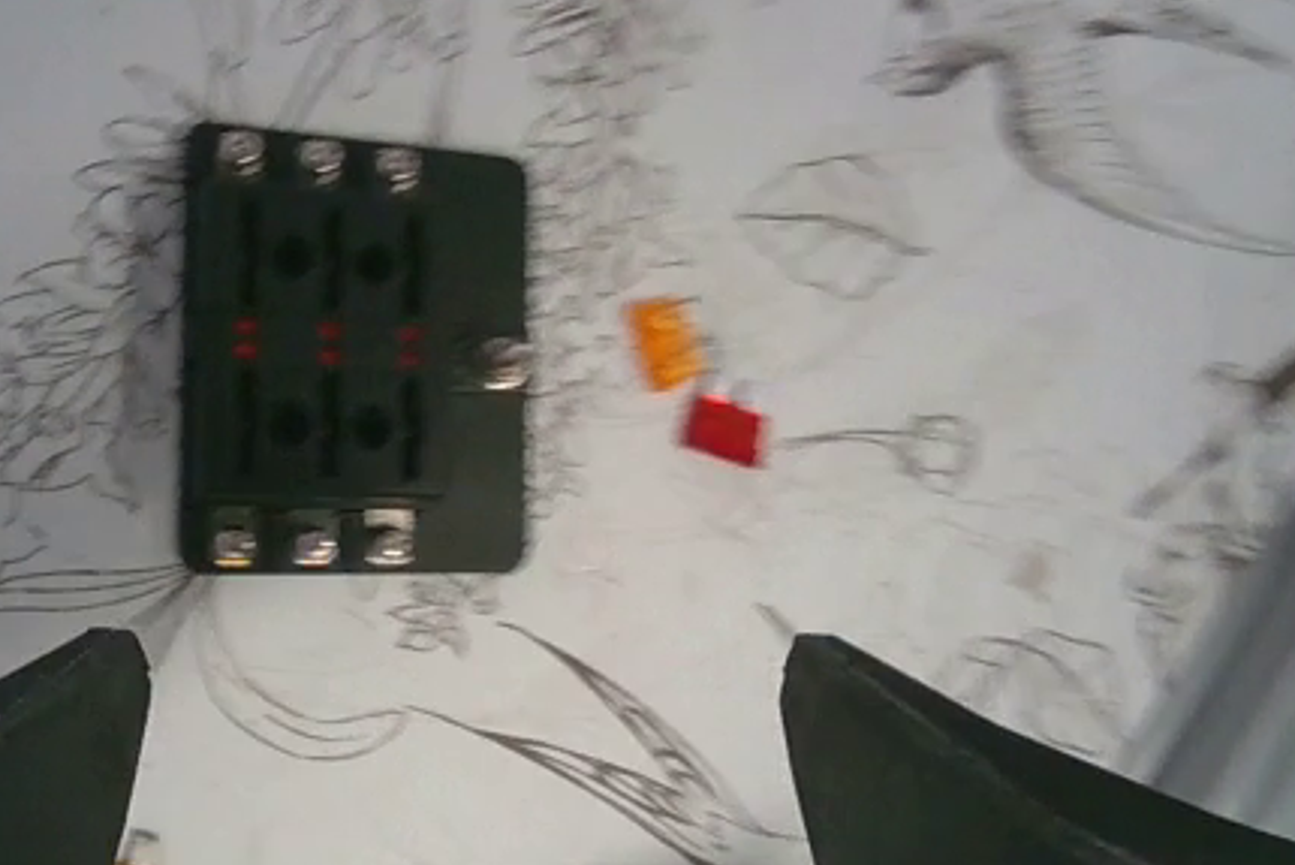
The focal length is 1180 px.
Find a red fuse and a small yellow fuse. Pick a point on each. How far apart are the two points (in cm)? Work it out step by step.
Red fuse: at (724, 426), depth: about 26.4 cm
Small yellow fuse: at (664, 336), depth: about 25.9 cm
Offset in the image plane: about 2.4 cm
Depth offset = 26.4 - 25.9 = 0.5 cm
Straight-line distance = sqrt(offset in the image plane^2 + depth offset^2) = sqrt(2.4^2 + 0.5^2) = 2.5 cm
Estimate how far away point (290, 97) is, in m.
0.233
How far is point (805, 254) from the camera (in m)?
0.274
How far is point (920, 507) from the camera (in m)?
0.285
